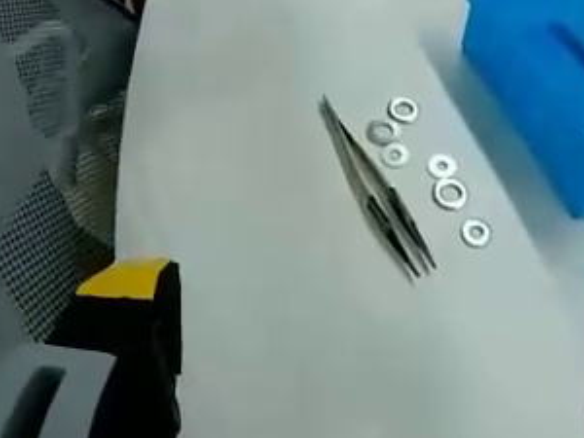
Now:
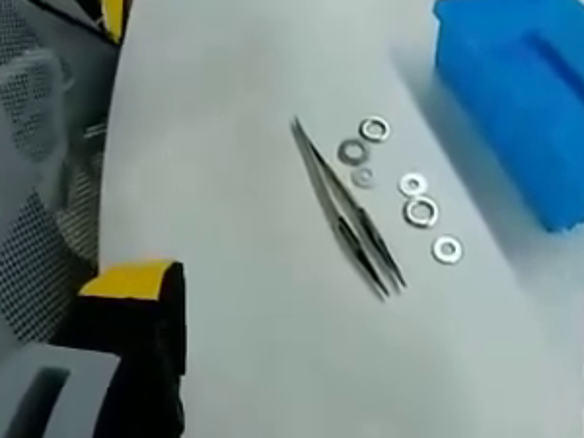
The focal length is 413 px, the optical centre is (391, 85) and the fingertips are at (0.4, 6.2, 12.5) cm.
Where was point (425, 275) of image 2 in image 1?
[453, 257]
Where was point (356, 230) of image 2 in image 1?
[386, 210]
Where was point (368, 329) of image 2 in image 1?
[392, 311]
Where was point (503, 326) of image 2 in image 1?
[529, 310]
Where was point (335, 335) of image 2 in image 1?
[362, 317]
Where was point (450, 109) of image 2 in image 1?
[478, 94]
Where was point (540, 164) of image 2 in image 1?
[569, 150]
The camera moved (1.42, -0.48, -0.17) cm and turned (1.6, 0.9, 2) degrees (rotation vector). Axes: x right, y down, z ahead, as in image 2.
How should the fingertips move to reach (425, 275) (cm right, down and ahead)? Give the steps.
In image 1: (453, 257)
Lens distortion: too large to triangulate
Depth ≈ 18.9 cm
Right of the camera ≈ 1.7 cm
Down from the camera ≈ 9.4 cm
From the fingertips = (right, down, depth) − fingertips = (1.7, 9.4, 18.9) − (0.4, 6.2, 12.5) = (1.3, 3.2, 6.4) cm
Between the fingers? no
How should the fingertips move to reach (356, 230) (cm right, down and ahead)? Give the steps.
In image 1: (386, 210)
Lens distortion: small
Corrected for the turn = (386, 210) rotated by (-1.6, -0.9, -2) degrees = (384, 223)
Shift in x = 384 − 356 = 28 px
Pixels from centre = 384 − 391 = -7 px
Depth = (focal length × move right − pixels from centre × move ahead) ÷ shift = (413 × 1.42 − (-7) × (-0.17)) ÷ 28 = (586.46 − 1.19) ÷ 28 = 585.27 ÷ 28 = 20.9 cm
Right of the camera ≈ -1.8 cm
Down from the camera ≈ 7.7 cm
From the fingertips = (right, down, depth) − fingertips = (-1.8, 7.7, 20.9) − (0.4, 6.2, 12.5) = (-2.2, 1.5, 8.4) cm
Between the fingers? no
